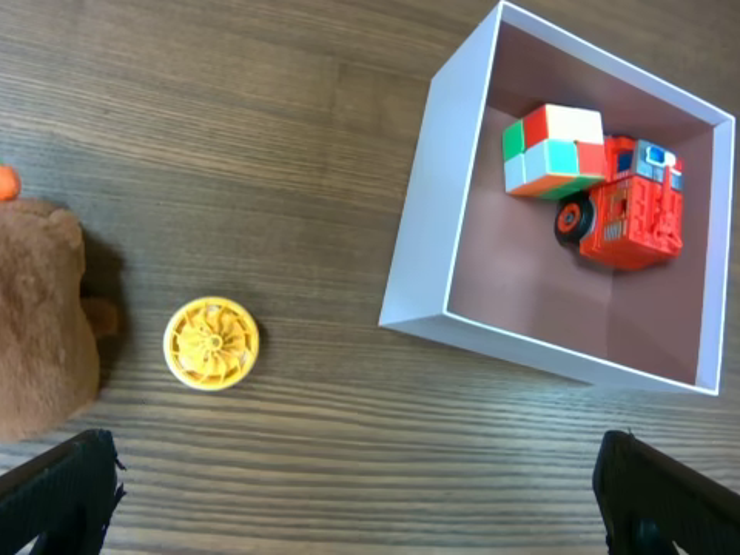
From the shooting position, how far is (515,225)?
379 millimetres

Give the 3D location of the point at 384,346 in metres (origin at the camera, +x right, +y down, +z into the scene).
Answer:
(0.010, 0.045, 0.332)

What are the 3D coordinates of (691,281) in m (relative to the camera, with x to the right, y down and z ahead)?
(0.217, 0.003, 0.339)

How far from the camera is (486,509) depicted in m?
0.339

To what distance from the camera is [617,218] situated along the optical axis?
33.8cm

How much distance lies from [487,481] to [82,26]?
39.0cm

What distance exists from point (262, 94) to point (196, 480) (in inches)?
9.56

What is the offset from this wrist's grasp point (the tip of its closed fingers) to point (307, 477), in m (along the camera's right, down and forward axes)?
(-0.035, 0.087, 0.207)

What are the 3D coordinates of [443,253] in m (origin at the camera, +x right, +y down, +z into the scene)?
(0.039, -0.013, 0.268)

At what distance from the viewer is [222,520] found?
283mm

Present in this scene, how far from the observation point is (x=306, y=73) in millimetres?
343

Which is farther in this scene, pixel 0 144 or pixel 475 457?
pixel 475 457

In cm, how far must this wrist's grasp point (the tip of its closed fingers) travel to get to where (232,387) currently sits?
21.8

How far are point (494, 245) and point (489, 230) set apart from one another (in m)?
0.012

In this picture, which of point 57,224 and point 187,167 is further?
point 187,167

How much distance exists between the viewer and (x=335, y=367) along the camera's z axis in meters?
0.318

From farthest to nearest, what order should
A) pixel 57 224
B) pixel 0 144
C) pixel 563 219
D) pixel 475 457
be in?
1. pixel 563 219
2. pixel 475 457
3. pixel 0 144
4. pixel 57 224

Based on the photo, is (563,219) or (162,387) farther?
(563,219)

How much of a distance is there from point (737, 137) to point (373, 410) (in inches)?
17.49

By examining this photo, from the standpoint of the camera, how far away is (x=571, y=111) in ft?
1.141

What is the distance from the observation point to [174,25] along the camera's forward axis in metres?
0.317

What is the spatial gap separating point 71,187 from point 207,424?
158 mm

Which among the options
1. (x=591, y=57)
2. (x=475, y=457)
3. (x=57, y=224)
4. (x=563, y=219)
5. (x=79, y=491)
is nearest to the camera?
(x=79, y=491)

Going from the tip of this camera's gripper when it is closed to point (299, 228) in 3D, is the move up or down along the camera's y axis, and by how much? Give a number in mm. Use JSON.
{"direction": "up", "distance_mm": 65}

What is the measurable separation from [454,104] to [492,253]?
113 mm

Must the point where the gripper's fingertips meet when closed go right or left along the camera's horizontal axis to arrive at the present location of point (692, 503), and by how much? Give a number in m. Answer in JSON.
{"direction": "right", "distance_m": 0.048}

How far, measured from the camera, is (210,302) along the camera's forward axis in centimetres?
27.5
